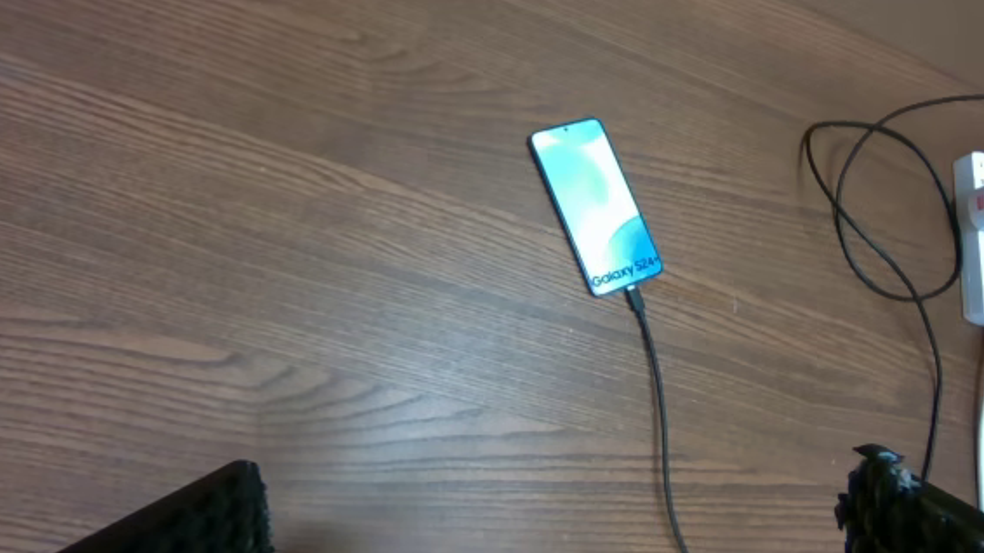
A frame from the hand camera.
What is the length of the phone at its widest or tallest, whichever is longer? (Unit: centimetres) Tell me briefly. At its longest, the phone measures roughly 15.5 centimeters.
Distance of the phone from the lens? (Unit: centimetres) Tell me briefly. The phone appears at a camera distance of 50.5 centimeters.
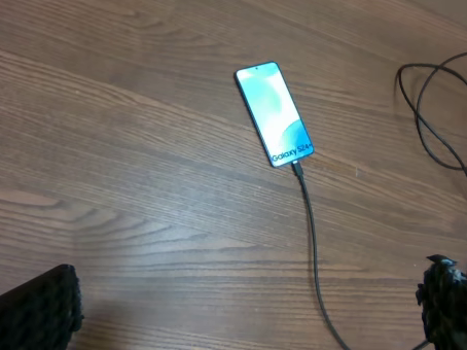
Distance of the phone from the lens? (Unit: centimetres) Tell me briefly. The phone appears at a camera distance of 50.5 centimeters.
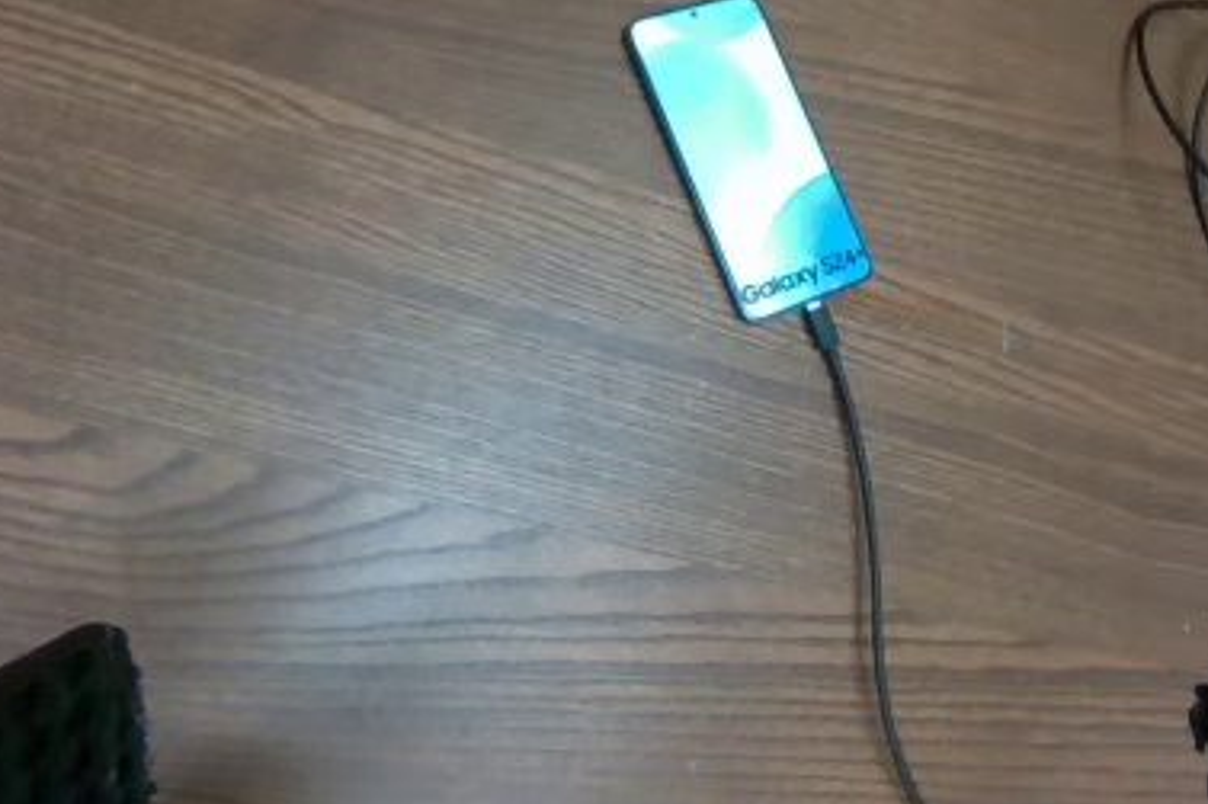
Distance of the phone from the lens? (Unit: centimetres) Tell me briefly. The phone appears at a camera distance of 50.6 centimeters.
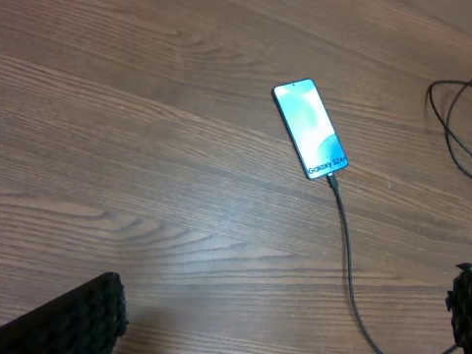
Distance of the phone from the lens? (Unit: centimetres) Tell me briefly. The phone appears at a camera distance of 50.6 centimeters.
